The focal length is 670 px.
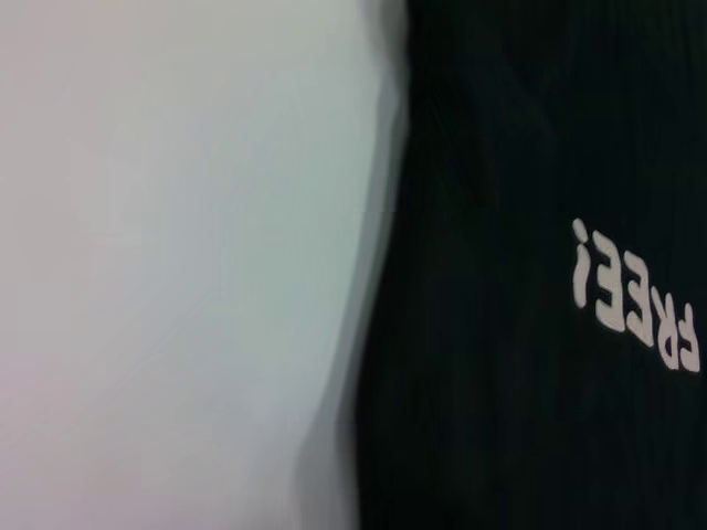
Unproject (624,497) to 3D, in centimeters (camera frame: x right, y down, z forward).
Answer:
(13.6, 11.2, 33.2)

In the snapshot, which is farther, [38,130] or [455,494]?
[455,494]

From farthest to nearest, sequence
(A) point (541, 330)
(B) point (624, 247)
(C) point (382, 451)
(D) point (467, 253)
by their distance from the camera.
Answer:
(B) point (624, 247) > (A) point (541, 330) > (D) point (467, 253) > (C) point (382, 451)

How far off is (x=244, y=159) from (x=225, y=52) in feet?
0.11

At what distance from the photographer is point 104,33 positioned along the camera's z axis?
180 millimetres

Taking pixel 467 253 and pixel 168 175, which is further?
pixel 467 253

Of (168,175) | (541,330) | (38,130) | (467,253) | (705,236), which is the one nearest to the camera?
(38,130)

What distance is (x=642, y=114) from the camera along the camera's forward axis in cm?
47.1

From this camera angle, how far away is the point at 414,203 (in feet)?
0.84

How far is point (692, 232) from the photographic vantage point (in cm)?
50.0

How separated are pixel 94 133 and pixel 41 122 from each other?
13mm

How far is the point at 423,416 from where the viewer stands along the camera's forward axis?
228mm

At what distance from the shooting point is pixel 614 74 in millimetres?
446

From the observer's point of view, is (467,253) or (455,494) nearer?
(455,494)

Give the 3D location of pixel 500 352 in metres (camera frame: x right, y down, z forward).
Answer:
(0.063, 0.034, 0.273)

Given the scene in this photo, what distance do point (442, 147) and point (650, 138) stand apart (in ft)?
0.90

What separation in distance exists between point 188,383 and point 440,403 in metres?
0.10

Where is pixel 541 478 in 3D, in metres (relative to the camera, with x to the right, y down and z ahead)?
(0.080, 0.086, 0.278)

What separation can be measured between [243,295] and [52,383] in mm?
59

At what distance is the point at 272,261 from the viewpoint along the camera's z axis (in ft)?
0.68

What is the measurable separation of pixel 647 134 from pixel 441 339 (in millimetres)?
311

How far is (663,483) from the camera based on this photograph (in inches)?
14.58

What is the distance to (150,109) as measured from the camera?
185mm
